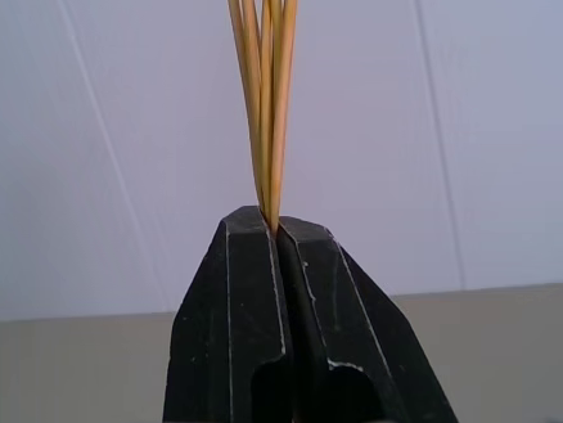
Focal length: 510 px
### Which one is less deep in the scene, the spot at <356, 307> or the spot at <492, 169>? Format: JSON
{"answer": "spot at <356, 307>"}

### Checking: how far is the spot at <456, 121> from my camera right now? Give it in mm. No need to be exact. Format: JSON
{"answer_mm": 552}

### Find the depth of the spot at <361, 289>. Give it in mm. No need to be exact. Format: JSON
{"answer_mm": 72}

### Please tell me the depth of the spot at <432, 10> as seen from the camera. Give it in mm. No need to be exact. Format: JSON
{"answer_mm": 510}

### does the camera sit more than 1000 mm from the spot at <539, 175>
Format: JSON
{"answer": false}

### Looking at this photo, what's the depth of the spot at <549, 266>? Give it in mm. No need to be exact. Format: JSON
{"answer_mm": 594}

